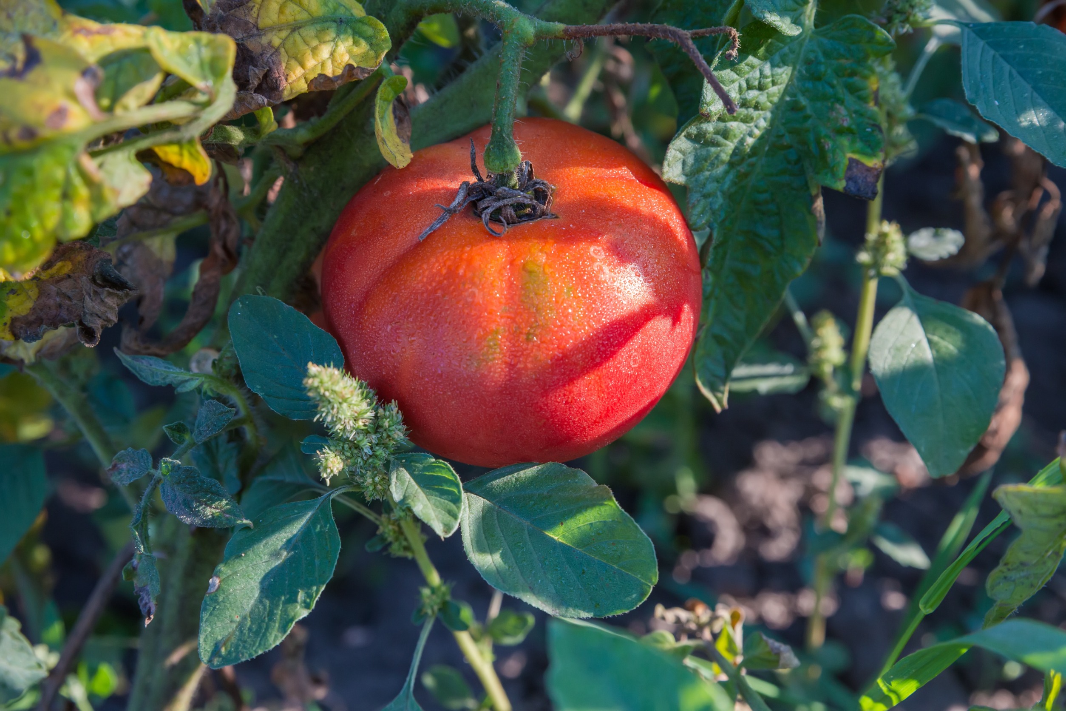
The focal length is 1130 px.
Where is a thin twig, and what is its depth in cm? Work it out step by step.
Location: (667, 35)
Endpoints: (565, 27), (733, 59)
Size in the image = √((733 - 565)² + (59 - 27)²) = 171 px
Actual size ≈ 3.7 cm
Distance from the camera = focal length · actual size / size in the image = 1130 · 3.7 / 171 = 24.5 cm
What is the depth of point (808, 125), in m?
0.272
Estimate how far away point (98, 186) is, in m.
0.210
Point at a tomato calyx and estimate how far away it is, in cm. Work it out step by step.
Location: (500, 198)
Endpoints: (437, 206), (553, 190)
Size in the image = √((553 - 437)² + (206 - 190)²) = 117 px
Actual size ≈ 2.7 cm
Distance from the camera = focal length · actual size / size in the image = 1130 · 2.7 / 117 = 26.1 cm
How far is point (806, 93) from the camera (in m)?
0.273
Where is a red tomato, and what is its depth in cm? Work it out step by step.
Location: (517, 301)
Endpoints: (325, 314), (699, 288)
Size in the image = √((699 - 325)² + (314 - 288)²) = 375 px
Actual size ≈ 8.4 cm
Distance from the camera = focal length · actual size / size in the image = 1130 · 8.4 / 375 = 25.3 cm
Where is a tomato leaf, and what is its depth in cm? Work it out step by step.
Location: (775, 172)
Endpoints: (698, 383), (842, 18)
Size in the image = √((842 - 698)² + (383 - 18)²) = 392 px
Actual size ≈ 9.5 cm
Distance from the camera = focal length · actual size / size in the image = 1130 · 9.5 / 392 = 27.4 cm
